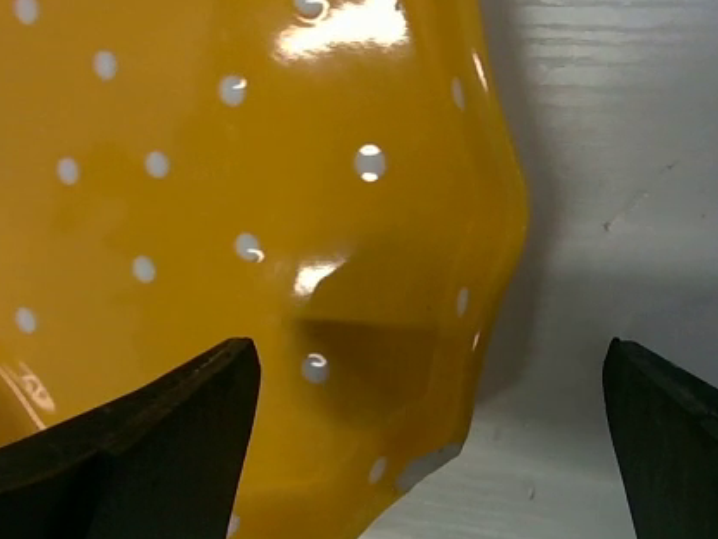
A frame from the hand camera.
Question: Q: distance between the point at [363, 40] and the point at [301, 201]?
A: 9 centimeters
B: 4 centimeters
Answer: B

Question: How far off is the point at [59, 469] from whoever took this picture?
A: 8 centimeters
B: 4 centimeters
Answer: A

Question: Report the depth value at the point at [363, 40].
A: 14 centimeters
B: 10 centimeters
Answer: A

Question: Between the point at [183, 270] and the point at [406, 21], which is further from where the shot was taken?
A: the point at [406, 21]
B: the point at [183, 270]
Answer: B

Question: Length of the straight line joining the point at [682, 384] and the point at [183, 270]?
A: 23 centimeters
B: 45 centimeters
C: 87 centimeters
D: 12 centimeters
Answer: D

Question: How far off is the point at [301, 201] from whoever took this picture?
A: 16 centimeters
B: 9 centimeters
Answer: A

